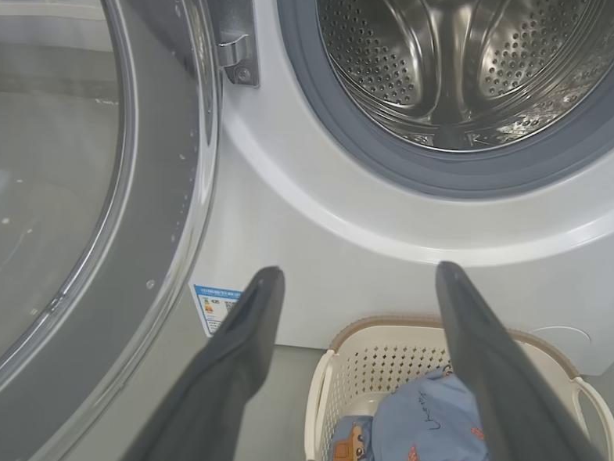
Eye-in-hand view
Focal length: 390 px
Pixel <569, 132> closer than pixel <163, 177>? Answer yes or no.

No.

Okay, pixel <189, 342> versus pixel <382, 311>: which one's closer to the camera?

Pixel <382, 311>.

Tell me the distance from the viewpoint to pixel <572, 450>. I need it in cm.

5.4 centimeters.

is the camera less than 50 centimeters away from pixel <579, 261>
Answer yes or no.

Yes.

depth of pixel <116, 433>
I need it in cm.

49.2 centimeters.

